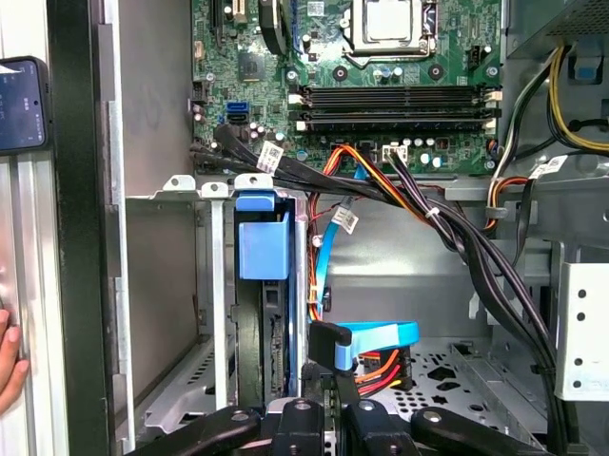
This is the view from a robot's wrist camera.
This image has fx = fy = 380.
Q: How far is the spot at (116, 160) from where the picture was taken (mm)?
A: 162 mm.
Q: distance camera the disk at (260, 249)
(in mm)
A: 172 mm.
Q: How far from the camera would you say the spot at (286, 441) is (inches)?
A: 3.6 in.
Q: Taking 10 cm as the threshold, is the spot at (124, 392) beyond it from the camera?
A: Yep.
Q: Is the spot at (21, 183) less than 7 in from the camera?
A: Nope.
